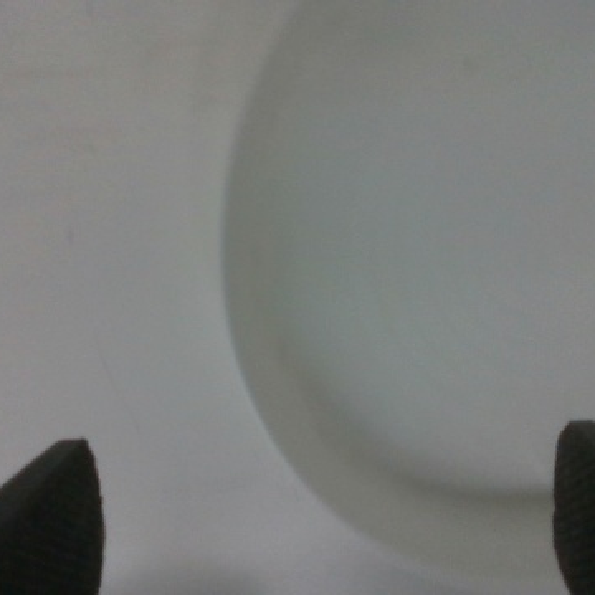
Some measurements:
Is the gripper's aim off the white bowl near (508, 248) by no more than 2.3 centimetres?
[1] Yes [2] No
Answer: 2
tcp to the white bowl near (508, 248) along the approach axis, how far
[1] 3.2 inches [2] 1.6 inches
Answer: 1
